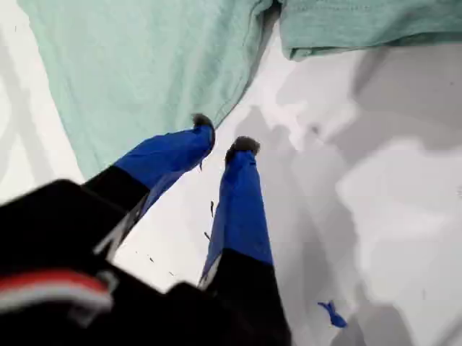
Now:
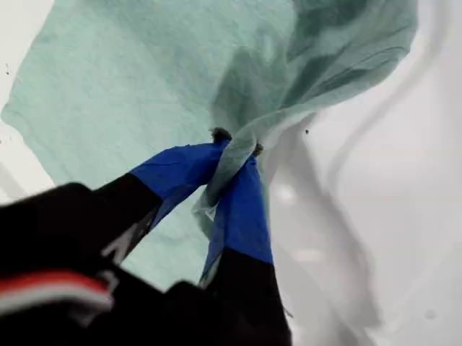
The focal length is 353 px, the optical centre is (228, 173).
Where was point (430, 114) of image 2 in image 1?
out of view
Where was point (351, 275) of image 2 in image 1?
[361, 181]
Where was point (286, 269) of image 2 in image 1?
[268, 171]
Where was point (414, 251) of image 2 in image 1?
out of view
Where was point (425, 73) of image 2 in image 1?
out of view
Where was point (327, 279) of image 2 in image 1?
[324, 186]
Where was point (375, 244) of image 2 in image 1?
[408, 127]
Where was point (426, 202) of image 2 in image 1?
out of view
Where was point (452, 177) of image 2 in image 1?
out of view
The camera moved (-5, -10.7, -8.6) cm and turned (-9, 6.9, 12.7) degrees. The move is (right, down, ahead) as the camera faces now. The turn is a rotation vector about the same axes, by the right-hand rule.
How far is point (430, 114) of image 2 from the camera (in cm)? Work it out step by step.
In image 1: out of view, so can't triangulate
Depth by eye ~ 21.4 cm
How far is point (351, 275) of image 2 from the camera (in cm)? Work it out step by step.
In image 1: (361, 181)
Lens distortion: small
With the camera's turn undone = (361, 181) rotated by (9, -6.9, -12.7) degrees = (309, 102)
Parallax in y = 102 - 275 = -173 px
Pixels from centre = 102 - 173 = -71 px
Depth = (focal length * move down - pixels from centre * move ahead) / parallax = (353 * (-10.7) - (-71) * (-8.6)) / (-173) = (-3777.1 - 610.6) / (-173) = -4387.7 / (-173) = 25.4 cm
